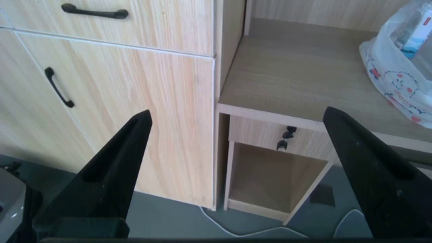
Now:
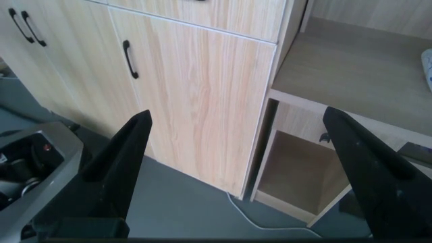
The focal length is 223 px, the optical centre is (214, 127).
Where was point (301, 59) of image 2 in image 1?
[247, 64]
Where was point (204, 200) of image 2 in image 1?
[177, 218]
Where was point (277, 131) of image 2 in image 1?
[235, 143]
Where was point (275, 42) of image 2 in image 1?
[212, 56]
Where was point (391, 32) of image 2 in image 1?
[330, 26]
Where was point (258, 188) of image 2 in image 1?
[229, 197]
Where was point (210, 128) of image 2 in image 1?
[166, 148]
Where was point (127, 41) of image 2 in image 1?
[49, 68]
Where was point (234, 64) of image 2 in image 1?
[174, 82]
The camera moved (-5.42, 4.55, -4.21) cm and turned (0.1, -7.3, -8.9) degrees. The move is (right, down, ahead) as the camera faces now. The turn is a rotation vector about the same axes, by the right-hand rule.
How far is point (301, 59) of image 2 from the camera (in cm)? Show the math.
In image 1: (247, 64)
Lens distortion: small
With the camera's turn undone = (247, 64) rotated by (-0.1, 7.3, 8.9) degrees = (286, 71)
Disparity in x = 286 - 301 = -15 px
Pixels from centre = 286 - 214 = 72 px
Depth = (focal length * move right - pixels from centre * move ahead) / disparity = (223 * (-5.42) - 72 * (-4.21)) / (-15) = (-1208.66 - (-303.12)) / (-15) = -905.54 / (-15) = 60.4 cm
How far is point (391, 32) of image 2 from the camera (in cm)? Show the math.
In image 1: (330, 26)
Lens distortion: small
With the camera's turn undone = (330, 26) rotated by (-0.1, 7.3, 8.9) degrees = (385, 41)
Disparity in y = 41 - 32 = 9 px, too small to triangulate
Depth by eye ~ 68.6 cm
